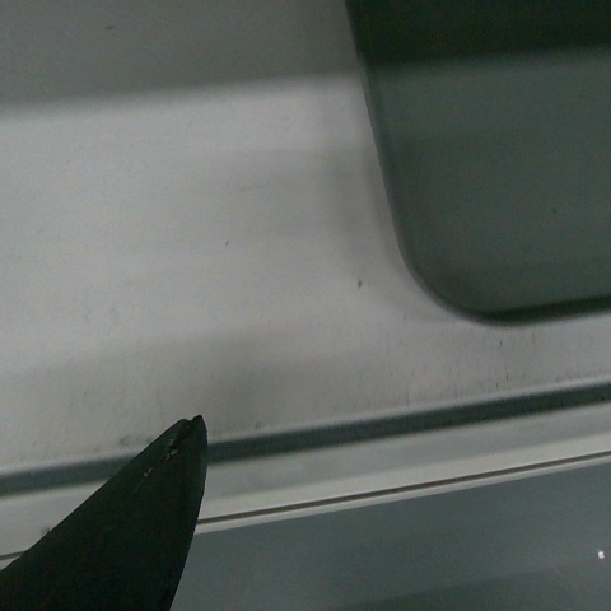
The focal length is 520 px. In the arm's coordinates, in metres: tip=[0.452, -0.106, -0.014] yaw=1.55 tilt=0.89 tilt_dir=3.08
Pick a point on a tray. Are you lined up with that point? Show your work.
Tray: at (569, 167)
Where the gripper would land if lowered vertically: (391, 458)
Error right in the image ≈ 0.067 m
Error up in the image ≈ 0.099 m
Image right, in the arm's axes = (cos(yaw), sin(yaw)) = (cos(1.55), sin(1.55)) = (0.021, 1.000)
Image up, in the arm's axes = (-sin(yaw), cos(yaw)) = (-1.000, 0.021)
Move = error right * image right + error up * image up = 0.067 * (0.021, 1.000) + 0.099 * (-1.000, 0.021) = (-0.098, 0.069) m
New position = tip + move = (0.452, -0.106) + (-0.098, 0.069) = (0.354, -0.037) m
Distance to move = sqrt((-0.098)^2 + 0.069^2) = 0.120 m
Lined up (within 0.02 m)? 0.120 >= 0.02, so no
